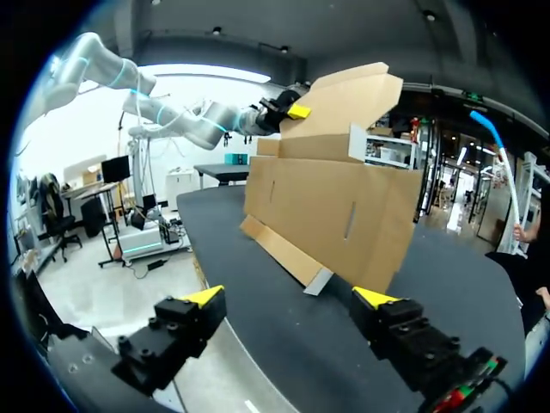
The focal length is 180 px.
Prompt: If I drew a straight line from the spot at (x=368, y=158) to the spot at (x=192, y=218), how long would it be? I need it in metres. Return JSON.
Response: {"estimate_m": 2.80}

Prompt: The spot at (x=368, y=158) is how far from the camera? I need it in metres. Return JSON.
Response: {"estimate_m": 2.55}

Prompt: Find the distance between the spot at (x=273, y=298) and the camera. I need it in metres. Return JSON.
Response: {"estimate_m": 0.22}

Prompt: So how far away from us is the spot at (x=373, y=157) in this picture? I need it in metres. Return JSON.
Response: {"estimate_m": 2.50}

